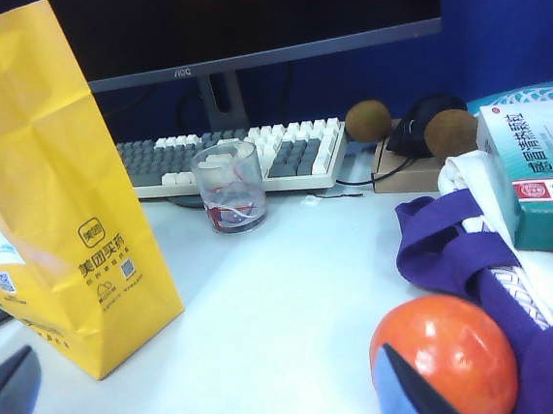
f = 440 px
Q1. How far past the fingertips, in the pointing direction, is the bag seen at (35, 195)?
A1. 0.194 metres.

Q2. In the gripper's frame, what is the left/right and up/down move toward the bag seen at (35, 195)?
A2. Left: 0.145 metres; down: 0.090 metres.

